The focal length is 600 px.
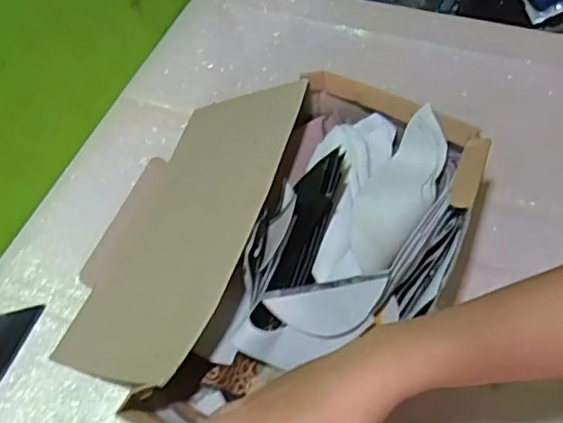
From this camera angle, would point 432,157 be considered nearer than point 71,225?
Yes

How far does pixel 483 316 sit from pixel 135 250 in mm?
396

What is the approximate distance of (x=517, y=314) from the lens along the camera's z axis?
0.349 meters

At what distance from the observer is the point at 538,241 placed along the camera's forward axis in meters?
0.573

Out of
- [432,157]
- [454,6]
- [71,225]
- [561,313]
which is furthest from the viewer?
[454,6]

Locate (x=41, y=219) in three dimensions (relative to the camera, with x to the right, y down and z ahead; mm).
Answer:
(-261, 8, 667)

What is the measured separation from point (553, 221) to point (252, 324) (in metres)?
0.314

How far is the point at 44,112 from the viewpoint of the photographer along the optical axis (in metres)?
0.641

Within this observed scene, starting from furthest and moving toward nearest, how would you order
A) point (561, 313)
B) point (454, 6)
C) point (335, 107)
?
point (454, 6), point (335, 107), point (561, 313)

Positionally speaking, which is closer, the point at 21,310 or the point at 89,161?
the point at 21,310

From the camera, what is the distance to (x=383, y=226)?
1.606ft

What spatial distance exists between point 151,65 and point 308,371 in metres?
0.527

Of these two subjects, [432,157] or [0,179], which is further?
[0,179]

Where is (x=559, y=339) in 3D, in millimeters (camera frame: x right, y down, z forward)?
(158, 72, 342)

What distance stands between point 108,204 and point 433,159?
1.186 feet

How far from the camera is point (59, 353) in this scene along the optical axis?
59.4 cm

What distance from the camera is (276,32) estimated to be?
0.767 meters

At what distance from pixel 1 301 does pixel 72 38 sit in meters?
0.300

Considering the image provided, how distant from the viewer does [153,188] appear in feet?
2.198

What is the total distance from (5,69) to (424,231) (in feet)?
1.402

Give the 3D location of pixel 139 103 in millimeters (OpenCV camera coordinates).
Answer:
(-174, -134, 739)

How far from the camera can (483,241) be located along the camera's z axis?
575mm

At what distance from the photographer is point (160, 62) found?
2.503 feet
